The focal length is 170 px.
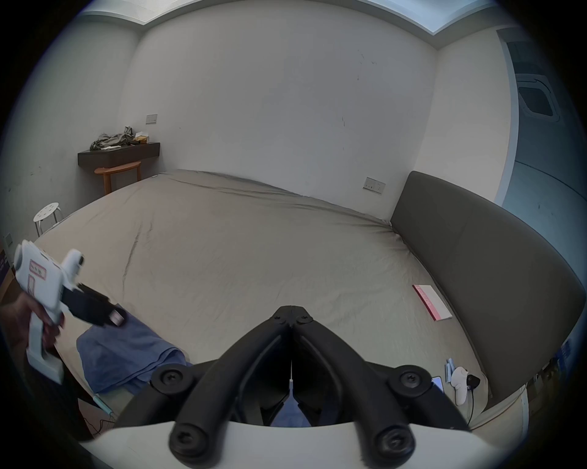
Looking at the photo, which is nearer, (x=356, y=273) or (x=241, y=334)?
(x=241, y=334)

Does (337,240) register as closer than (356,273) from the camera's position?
No

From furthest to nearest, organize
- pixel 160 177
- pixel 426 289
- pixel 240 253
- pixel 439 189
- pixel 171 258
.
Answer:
pixel 160 177, pixel 439 189, pixel 426 289, pixel 240 253, pixel 171 258

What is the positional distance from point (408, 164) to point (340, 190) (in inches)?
25.17

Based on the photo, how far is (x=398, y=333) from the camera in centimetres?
41.8

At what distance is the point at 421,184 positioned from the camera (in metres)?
0.980

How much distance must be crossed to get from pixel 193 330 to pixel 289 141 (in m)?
1.283

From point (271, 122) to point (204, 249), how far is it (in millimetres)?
1073

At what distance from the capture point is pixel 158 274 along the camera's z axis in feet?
1.296

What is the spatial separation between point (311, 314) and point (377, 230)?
0.906 m

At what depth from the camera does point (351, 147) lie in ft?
3.800

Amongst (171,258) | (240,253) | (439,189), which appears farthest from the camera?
(439,189)

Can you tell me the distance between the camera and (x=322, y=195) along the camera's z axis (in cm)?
136.0

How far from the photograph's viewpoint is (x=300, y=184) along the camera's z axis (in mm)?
1336

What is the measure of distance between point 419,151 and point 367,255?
3.558 feet

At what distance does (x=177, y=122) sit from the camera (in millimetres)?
1119

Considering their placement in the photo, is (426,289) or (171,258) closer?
(171,258)

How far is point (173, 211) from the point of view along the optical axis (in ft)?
2.274

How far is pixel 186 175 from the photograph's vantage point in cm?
119.2

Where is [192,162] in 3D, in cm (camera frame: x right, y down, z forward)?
(-91.4, -65.2, 130.3)

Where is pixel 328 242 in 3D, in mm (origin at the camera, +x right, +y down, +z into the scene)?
(165, 35, 805)

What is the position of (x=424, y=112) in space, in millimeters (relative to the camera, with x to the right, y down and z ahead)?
(1075, -1008, 915)

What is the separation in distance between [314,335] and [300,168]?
1.327 meters
